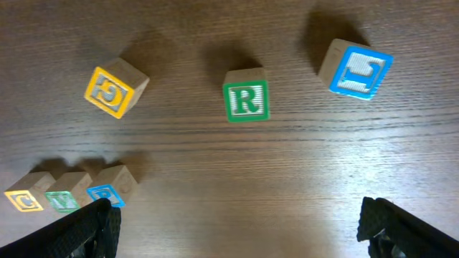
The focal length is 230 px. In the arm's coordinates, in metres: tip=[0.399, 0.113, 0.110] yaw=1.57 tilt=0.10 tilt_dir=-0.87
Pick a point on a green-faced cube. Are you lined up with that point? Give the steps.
Green-faced cube: pixel (246, 93)
Spot straight below the gripper: (237, 119)
Gap right in the image ≈ 0.005 m
Gap up in the image ≈ 0.020 m
Image right, in the arm's axes = (cos(yaw), sin(yaw)) = (cos(1.57), sin(1.57)) = (0.001, 1.000)
Image up, in the arm's axes = (-sin(yaw), cos(yaw)) = (-1.000, 0.001)
Move = gap right · image right + gap up · image up = 0.005 · (0.001, 1.000) + 0.020 · (-1.000, 0.001) = (-0.020, 0.005) m
Goal = tip + move = (0.399, 0.113) + (-0.020, 0.005) = (0.379, 0.118) m
Distance to move = √((-0.020)² + 0.005²) = 0.021 m
Lined up (within 0.02 m)? 0.021 ≥ 0.02, so no
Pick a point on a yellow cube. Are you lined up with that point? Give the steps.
Yellow cube: pixel (118, 82)
Spot straight below the gripper: (237, 119)
Gap right in the image ≈ -0.086 m
Gap up in the image ≈ 0.025 m
Image right, in the arm's axes = (cos(yaw), sin(yaw)) = (cos(1.57), sin(1.57)) = (0.001, 1.000)
Image up, in the arm's axes = (-sin(yaw), cos(yaw)) = (-1.000, 0.001)
Move = gap right · image right + gap up · image up = -0.086 · (0.001, 1.000) + 0.025 · (-1.000, 0.001) = (-0.025, -0.086) m
Goal = tip + move = (0.399, 0.113) + (-0.025, -0.086) = (0.374, 0.027) m
Distance to move = √((-0.025)² + (-0.086)²) = 0.090 m
Lined up (within 0.02 m)? 0.090 ≥ 0.02, so no
